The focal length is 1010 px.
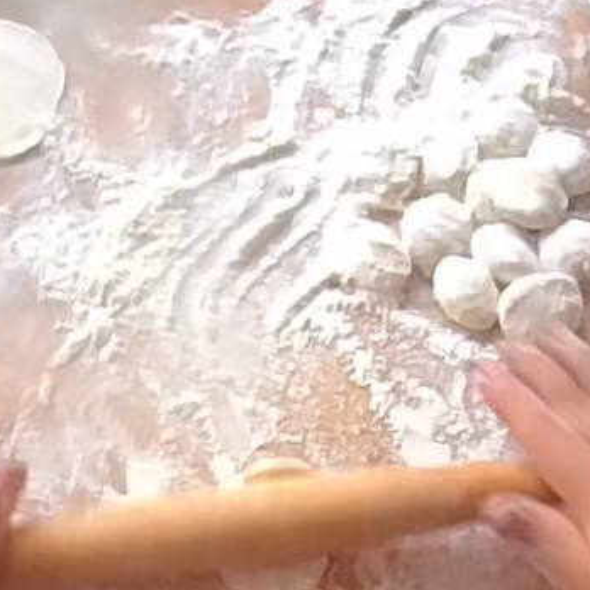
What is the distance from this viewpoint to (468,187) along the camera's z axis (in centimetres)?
45.8

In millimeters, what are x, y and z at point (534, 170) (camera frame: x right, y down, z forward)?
(108, -56, 457)

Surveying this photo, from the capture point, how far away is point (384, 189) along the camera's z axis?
0.461 m

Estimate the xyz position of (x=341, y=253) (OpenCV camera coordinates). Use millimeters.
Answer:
(21, -18, 450)

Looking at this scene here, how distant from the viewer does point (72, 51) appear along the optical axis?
1.644 ft

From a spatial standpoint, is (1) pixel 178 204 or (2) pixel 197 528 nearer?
(2) pixel 197 528

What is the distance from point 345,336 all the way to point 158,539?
0.120 m

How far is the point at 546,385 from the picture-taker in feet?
1.244

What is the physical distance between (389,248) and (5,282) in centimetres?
16.4

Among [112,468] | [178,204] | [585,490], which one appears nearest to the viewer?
[585,490]

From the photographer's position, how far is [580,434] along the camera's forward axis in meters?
0.360

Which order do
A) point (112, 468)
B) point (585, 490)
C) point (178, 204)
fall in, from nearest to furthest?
1. point (585, 490)
2. point (112, 468)
3. point (178, 204)

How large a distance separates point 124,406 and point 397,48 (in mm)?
218

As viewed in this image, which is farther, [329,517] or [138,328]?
[138,328]

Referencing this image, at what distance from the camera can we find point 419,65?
0.496 m

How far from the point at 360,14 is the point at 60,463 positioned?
0.260 m

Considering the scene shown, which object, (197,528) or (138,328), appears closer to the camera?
(197,528)

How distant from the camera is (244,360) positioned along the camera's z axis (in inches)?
16.92

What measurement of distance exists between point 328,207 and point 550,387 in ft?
0.452

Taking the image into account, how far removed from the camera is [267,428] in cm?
41.4

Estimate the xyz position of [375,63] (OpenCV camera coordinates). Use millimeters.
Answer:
(39, -110, 497)

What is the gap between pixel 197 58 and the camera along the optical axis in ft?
1.646

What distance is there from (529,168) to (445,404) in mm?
119
